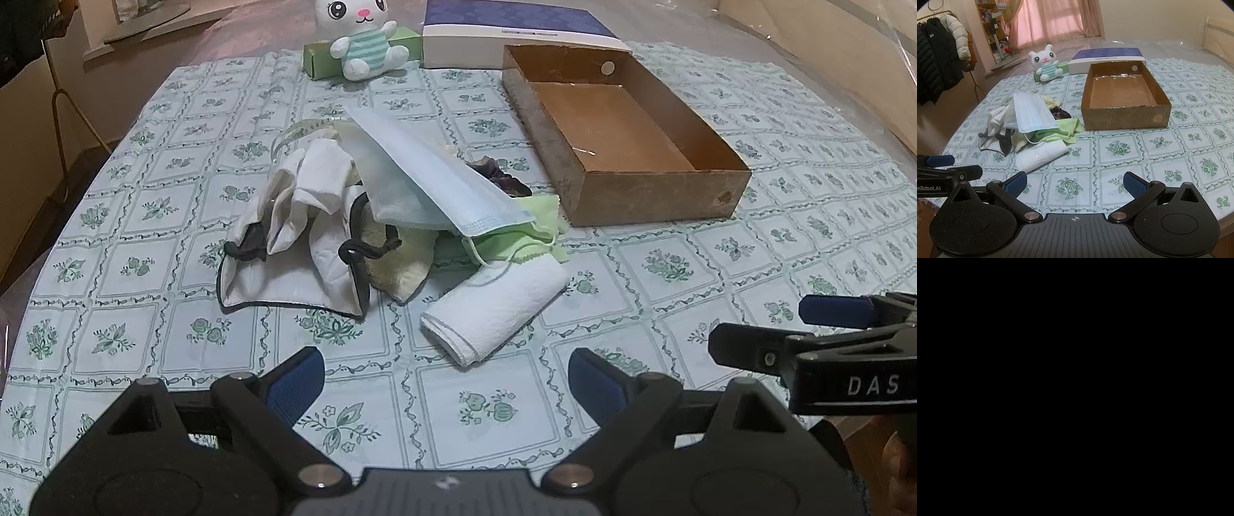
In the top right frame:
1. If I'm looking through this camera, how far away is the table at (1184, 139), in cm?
27.5 cm
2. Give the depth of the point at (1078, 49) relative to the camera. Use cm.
104.8 cm
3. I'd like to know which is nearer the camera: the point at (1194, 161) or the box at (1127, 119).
The point at (1194, 161)
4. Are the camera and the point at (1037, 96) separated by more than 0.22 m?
Yep
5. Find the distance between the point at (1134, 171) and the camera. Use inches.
10.1 in
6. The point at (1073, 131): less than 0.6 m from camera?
Yep
